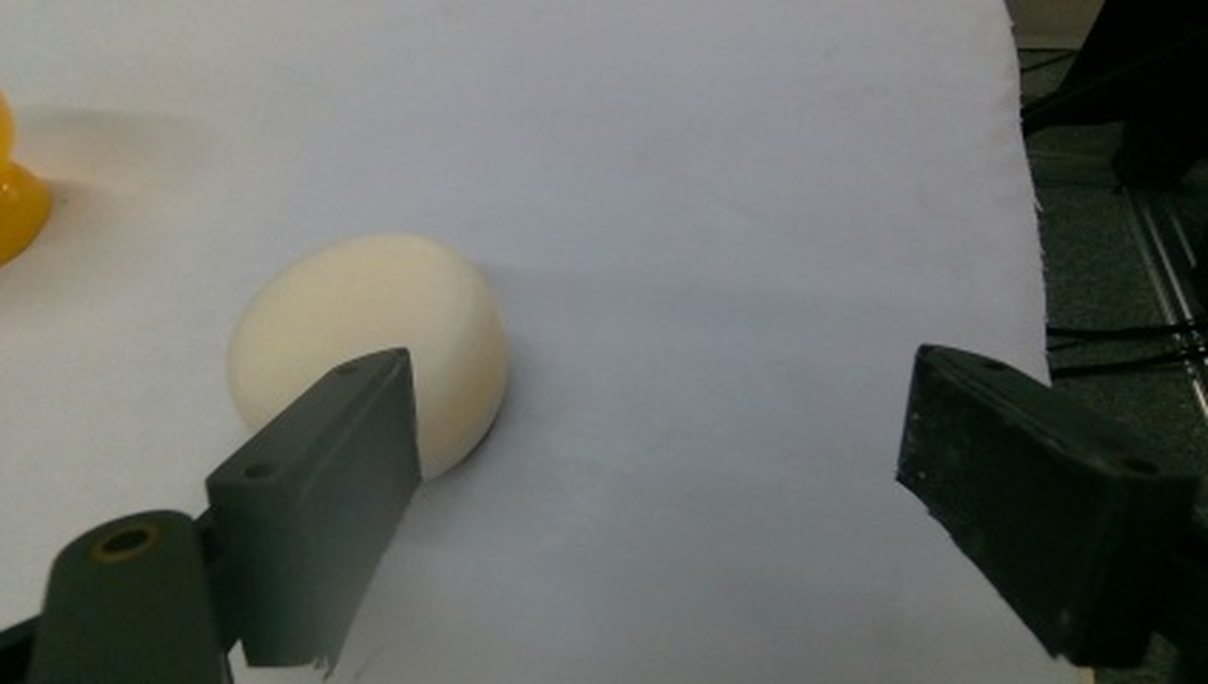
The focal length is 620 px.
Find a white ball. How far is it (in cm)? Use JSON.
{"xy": [380, 292], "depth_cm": 15.6}
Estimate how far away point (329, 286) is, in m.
0.158
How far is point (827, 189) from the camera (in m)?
0.218
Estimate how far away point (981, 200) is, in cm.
20.9
